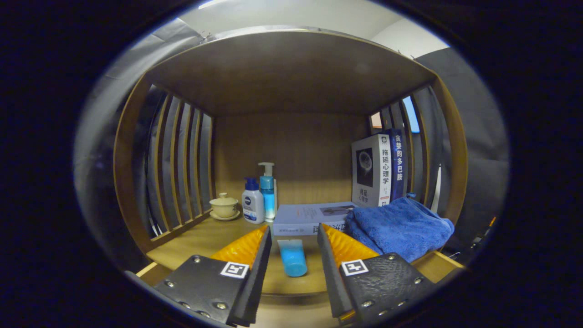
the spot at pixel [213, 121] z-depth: 42.4 centimeters
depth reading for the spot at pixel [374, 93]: 28.6 centimeters
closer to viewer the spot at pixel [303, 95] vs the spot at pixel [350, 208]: the spot at pixel [303, 95]
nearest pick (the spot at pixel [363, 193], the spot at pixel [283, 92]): the spot at pixel [283, 92]
